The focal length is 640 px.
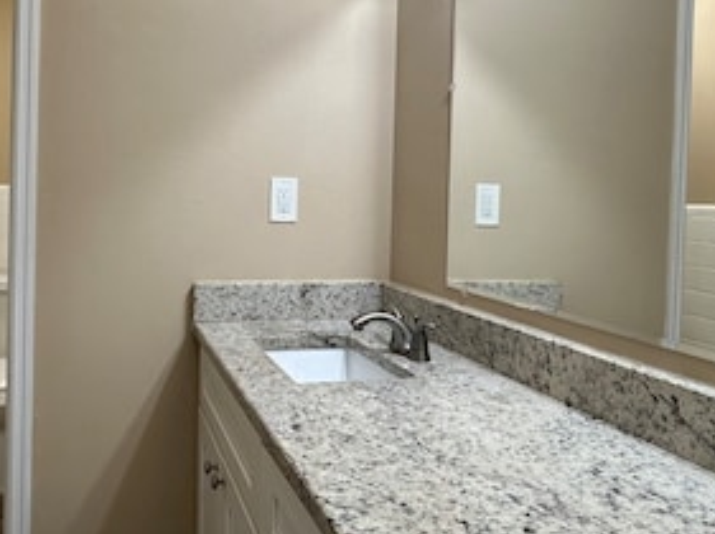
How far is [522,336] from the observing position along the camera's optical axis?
4.63 ft

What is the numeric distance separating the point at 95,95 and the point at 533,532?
1375 millimetres

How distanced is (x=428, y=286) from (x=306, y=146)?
20.2 inches

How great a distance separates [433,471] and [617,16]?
87 centimetres

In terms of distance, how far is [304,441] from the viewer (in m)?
1.00

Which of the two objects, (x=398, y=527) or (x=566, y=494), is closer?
(x=398, y=527)

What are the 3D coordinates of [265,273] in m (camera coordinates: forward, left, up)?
(1.82, 0.28, -0.01)

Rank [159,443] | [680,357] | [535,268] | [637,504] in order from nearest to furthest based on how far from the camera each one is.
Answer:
[637,504] < [680,357] < [535,268] < [159,443]

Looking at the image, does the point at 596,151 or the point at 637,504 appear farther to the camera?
the point at 596,151

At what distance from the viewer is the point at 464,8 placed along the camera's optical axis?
1594mm

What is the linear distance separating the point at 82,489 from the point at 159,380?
348mm

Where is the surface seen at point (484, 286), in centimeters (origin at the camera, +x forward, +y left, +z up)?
(159, -27, -3)

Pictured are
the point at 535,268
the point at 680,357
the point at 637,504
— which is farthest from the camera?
the point at 535,268

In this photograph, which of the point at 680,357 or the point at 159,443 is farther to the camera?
the point at 159,443

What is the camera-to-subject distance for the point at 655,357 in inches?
46.8

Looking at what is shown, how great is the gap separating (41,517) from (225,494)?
632mm

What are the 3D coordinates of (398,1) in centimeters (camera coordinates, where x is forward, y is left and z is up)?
(185, -10, 79)

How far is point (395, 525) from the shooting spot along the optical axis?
785 millimetres

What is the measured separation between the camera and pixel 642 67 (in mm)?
1175

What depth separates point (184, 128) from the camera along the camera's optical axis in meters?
1.66

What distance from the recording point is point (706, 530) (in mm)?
874

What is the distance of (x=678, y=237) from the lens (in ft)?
3.69

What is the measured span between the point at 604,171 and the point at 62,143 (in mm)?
1253
